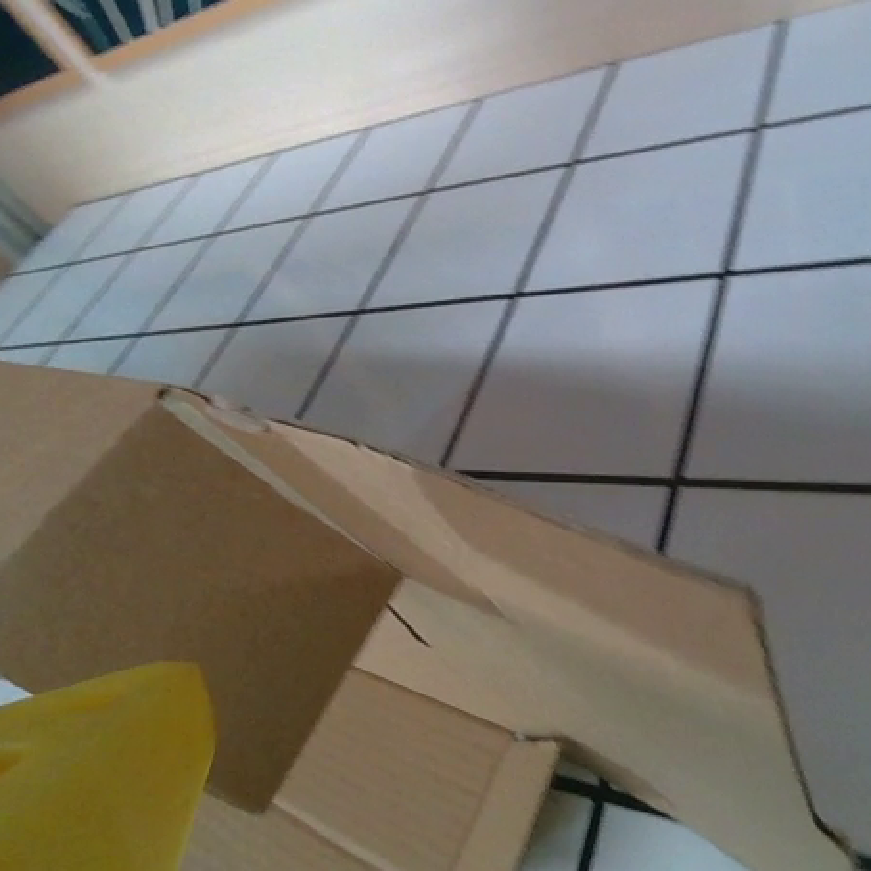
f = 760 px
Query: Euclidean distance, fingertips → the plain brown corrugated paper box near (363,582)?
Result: 2.1 in.
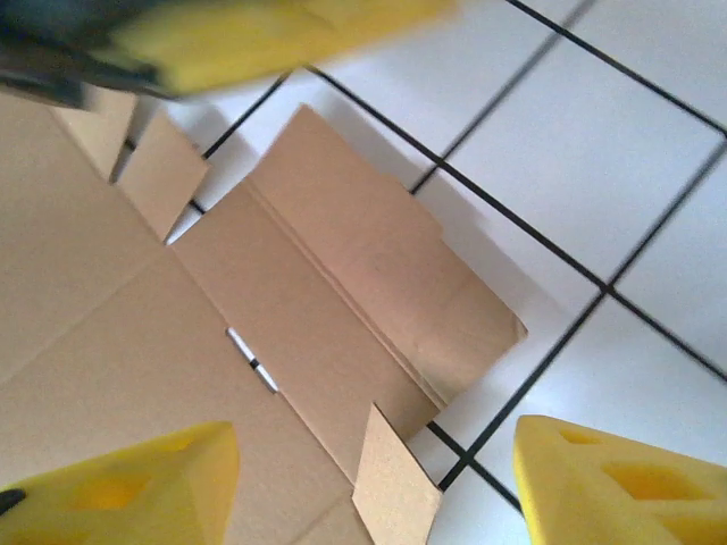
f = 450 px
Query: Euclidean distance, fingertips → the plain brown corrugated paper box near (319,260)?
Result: 5.4 in.
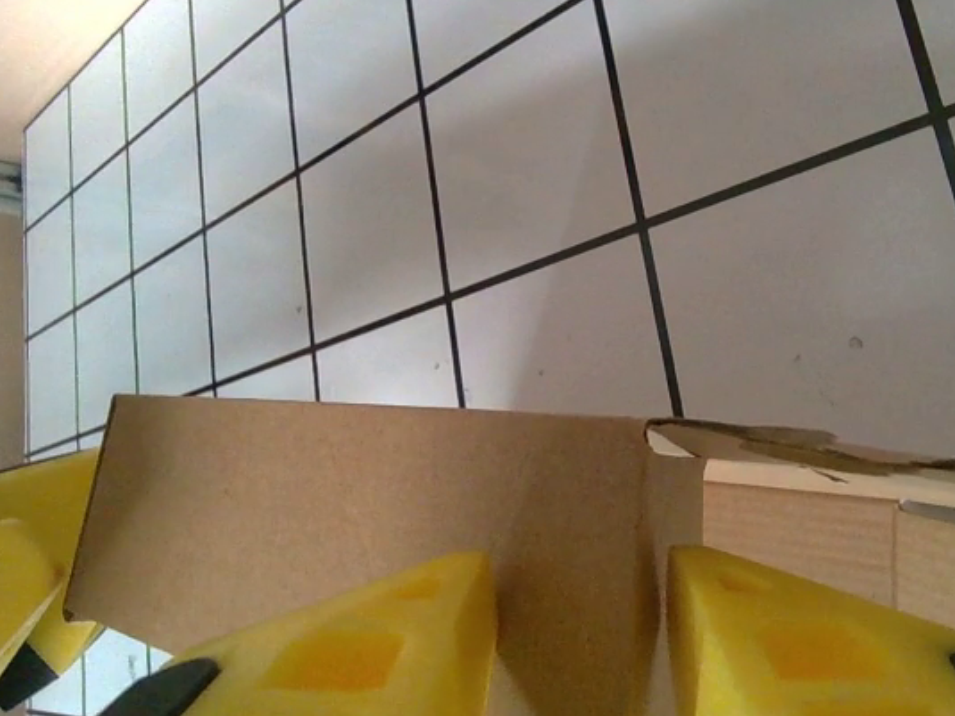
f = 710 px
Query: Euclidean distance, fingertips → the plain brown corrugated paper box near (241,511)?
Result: 2.8 in.
